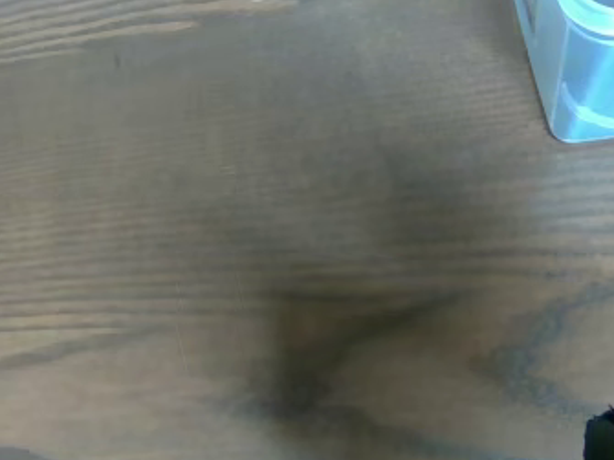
The z-distance from the camera to the spot at x=228, y=387 is 270 millimetres.
The z-distance from the camera to the spot at x=70, y=175 is 333 millimetres.
The camera's distance to the spot at x=569, y=338 comes out to 249 millimetres.
The spot at x=224, y=61 is at a depth of 340 millimetres.
